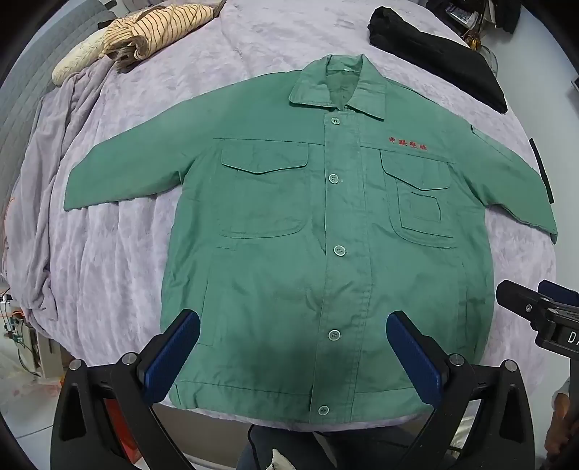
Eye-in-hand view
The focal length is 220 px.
> Is it the bed at [126, 253] or point [308, 346] that's closer to the camera?
Point [308, 346] is closer.
> Is it point [182, 130] or the green cotton jacket at [318, 231] that's closer to the camera?
The green cotton jacket at [318, 231] is closer.
> Is it point [211, 266] or point [184, 142] that's closer to the camera?
Point [211, 266] is closer.
> How far is point [132, 257] from where the picture was taken? (in millimetres)
It's about 291 mm away.
> Can you tell if point [367, 168] is more than 500 mm away from the camera?
No
> distance from camera to point [425, 174]? (in millimetres)
About 302 mm.
